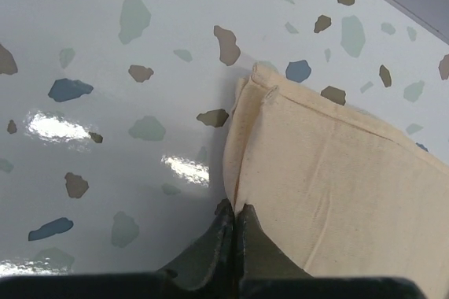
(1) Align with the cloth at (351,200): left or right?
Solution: right
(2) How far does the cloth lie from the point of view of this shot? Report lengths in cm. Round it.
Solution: about 18 centimeters
